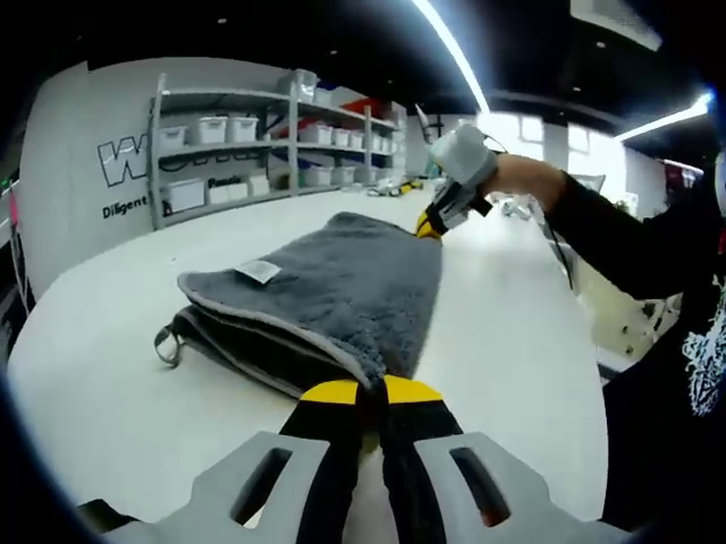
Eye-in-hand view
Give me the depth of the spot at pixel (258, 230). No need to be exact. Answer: From the lens, the spot at pixel (258, 230) is about 0.5 m away.
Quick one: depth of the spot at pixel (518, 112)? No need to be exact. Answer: The distance between the lens and the spot at pixel (518, 112) is 3.9 m.
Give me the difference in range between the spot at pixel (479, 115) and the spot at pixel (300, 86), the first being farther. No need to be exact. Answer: Compared with the spot at pixel (300, 86), the spot at pixel (479, 115) is farther from the lens by 2.4 m.
